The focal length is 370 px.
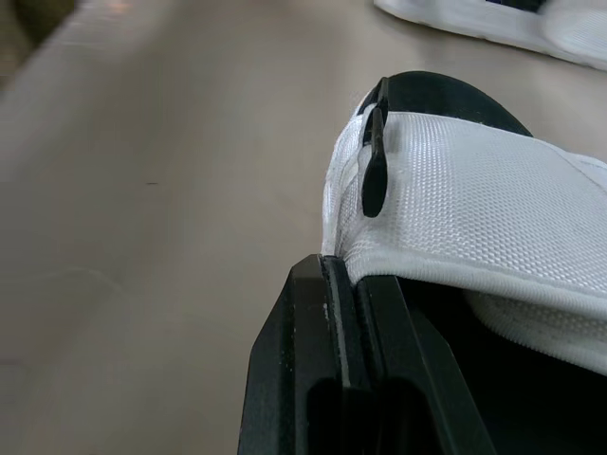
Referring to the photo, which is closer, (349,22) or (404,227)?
(404,227)

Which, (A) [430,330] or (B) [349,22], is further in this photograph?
(B) [349,22]

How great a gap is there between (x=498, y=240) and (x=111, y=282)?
4.58 inches

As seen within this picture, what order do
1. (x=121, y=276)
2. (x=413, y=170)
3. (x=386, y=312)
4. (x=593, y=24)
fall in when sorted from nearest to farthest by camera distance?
(x=386, y=312) → (x=413, y=170) → (x=121, y=276) → (x=593, y=24)

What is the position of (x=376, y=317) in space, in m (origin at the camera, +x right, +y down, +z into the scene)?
(0.012, 0.015, 0.063)

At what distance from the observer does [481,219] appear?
77mm

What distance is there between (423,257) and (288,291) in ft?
0.086

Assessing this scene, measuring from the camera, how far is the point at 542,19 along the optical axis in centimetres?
25.6

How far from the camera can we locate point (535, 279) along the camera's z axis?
0.219ft

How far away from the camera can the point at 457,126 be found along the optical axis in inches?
4.34

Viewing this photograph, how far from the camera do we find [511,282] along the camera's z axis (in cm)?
6.7

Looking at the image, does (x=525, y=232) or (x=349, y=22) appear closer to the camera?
(x=525, y=232)

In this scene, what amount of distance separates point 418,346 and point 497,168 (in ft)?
0.191

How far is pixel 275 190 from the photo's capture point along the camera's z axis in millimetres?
159

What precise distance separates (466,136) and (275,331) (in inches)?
3.10

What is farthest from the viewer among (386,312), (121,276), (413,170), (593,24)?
(593,24)

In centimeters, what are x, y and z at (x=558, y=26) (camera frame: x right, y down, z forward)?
(17.6, -14.2, 25.7)

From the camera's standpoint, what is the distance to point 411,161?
92 mm

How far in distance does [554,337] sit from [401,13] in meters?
0.254

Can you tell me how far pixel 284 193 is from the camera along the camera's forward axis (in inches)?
6.24

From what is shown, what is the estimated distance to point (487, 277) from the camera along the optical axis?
0.068 metres

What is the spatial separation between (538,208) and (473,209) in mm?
19

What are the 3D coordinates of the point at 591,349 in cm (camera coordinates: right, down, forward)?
(5.5, 2.3, 7.1)
